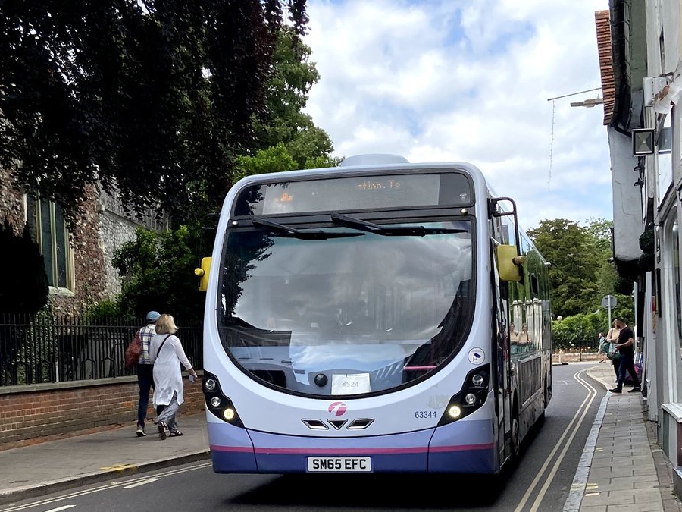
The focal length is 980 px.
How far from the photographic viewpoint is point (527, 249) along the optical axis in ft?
47.1

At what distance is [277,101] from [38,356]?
32.2 m

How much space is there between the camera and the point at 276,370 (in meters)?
8.28

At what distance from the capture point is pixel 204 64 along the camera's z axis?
15282mm

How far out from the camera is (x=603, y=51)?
27080 mm

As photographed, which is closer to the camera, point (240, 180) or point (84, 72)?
point (240, 180)

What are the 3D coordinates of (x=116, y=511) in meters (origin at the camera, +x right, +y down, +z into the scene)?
(-1.93, 2.20, 8.40)

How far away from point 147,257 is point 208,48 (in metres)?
8.80

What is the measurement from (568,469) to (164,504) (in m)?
4.59

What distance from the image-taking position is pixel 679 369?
1096 centimetres

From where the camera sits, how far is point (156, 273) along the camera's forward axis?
2214 cm

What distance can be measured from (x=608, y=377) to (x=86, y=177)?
21.7 metres

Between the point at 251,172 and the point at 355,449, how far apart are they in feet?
56.5

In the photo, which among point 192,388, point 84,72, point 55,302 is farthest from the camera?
point 55,302

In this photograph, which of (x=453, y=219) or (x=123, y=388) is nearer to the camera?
(x=453, y=219)

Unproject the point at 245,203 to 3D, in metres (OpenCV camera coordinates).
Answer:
(-0.89, -0.49, 9.17)

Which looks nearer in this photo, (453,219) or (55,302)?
(453,219)

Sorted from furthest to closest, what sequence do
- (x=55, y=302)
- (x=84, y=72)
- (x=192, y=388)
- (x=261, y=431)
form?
1. (x=55, y=302)
2. (x=192, y=388)
3. (x=84, y=72)
4. (x=261, y=431)

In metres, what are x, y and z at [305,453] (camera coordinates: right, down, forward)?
(-0.29, 1.62, 8.03)

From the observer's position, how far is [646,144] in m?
12.2

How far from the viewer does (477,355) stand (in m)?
8.03

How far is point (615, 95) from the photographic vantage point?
832 inches

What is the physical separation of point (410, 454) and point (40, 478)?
4.47 meters
